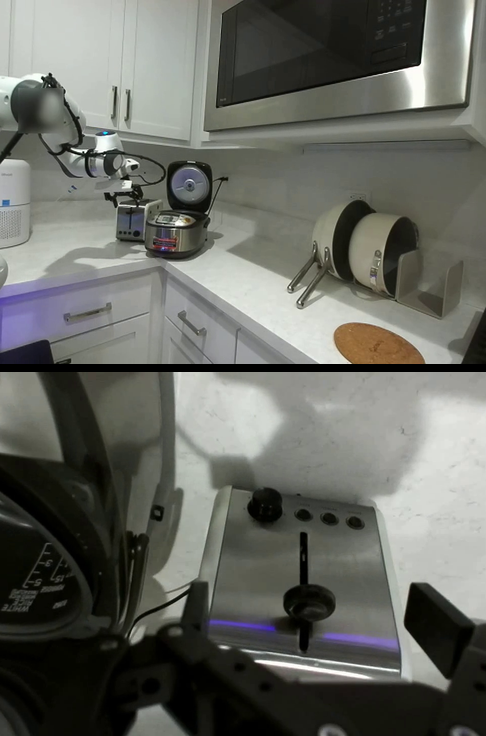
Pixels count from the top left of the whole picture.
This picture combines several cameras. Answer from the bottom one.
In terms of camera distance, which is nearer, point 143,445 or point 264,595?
point 143,445

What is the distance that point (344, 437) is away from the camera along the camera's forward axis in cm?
31.4

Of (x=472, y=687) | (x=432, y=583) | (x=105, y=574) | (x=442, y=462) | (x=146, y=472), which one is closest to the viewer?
(x=472, y=687)

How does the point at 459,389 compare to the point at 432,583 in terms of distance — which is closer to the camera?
the point at 459,389

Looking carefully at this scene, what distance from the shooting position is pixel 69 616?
0.269 m

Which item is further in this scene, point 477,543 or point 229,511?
point 477,543

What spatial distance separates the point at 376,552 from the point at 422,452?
0.098 meters

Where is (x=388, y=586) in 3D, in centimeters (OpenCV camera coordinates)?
(11.0, 2.5, 28.1)

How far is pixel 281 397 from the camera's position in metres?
0.292

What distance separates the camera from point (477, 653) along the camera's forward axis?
9.8 cm

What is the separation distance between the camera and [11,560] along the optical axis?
1.079ft

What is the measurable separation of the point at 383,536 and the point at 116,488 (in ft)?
0.724

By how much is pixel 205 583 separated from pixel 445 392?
0.806ft

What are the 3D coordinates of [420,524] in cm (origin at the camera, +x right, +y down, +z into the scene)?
(18.1, -3.1, 38.1)

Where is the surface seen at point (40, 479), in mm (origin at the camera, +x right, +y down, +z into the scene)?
(-92, -34, 168)

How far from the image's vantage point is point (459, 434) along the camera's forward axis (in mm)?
303

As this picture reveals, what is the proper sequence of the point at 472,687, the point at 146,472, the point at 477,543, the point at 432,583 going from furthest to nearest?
the point at 432,583 > the point at 477,543 > the point at 146,472 > the point at 472,687

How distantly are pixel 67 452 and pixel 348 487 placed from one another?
0.879 feet

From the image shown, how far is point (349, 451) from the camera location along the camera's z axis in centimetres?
32.4

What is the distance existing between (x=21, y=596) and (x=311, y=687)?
0.301 meters

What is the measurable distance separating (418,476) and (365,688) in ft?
0.964

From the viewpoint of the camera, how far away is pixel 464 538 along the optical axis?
39.0 centimetres

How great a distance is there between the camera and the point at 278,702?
0.259ft
